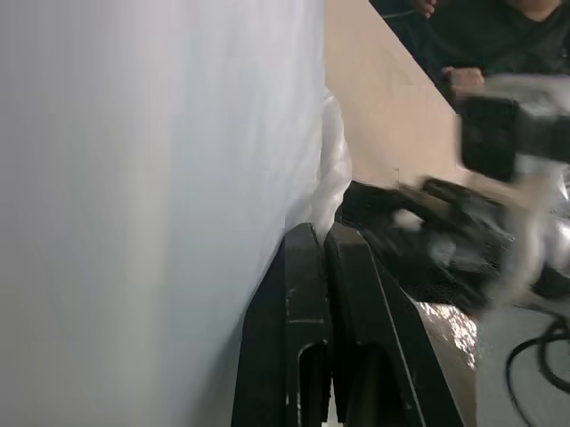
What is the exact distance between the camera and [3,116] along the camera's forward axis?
0.277 feet

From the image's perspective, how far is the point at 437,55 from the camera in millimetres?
876

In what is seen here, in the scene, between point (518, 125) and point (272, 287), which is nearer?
point (272, 287)

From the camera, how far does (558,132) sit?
13.2cm

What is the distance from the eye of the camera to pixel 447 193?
0.17m

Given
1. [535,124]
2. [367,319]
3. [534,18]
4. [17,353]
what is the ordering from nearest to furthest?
1. [367,319]
2. [17,353]
3. [535,124]
4. [534,18]

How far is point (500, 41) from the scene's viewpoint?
859mm

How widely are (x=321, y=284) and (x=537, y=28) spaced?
1096 millimetres

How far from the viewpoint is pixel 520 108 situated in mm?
138

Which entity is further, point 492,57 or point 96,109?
point 492,57

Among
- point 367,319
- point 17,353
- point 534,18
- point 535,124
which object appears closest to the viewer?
point 367,319

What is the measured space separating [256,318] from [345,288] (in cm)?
1.7

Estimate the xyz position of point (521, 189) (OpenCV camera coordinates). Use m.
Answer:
(0.103, -0.011, 0.151)

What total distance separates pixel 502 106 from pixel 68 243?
16.3cm

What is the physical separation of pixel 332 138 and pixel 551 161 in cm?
9.8

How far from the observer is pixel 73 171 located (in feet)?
0.30

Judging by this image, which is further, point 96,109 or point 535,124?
point 535,124

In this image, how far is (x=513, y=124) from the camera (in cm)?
14.1

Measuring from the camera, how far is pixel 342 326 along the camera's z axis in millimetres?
60

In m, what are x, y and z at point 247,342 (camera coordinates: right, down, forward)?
(-0.006, 0.022, 0.059)

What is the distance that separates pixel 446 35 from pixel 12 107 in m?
1.00

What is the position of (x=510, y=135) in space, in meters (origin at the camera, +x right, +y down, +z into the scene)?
(0.093, -0.033, 0.143)
